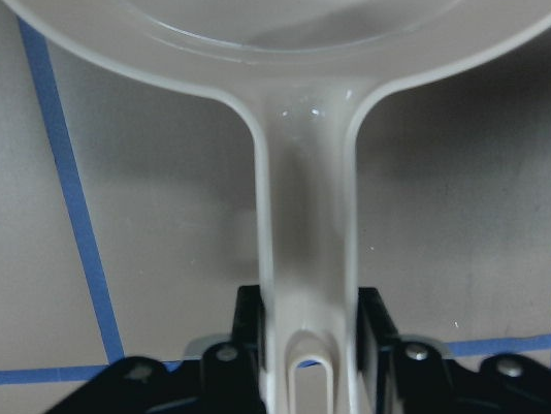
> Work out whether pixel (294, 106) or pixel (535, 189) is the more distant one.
pixel (535, 189)
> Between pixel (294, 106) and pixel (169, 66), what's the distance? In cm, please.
about 4.6 cm
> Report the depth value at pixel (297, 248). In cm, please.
about 16.3 cm
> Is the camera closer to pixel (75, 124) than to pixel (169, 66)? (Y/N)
N
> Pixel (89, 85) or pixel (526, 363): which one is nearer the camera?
pixel (526, 363)
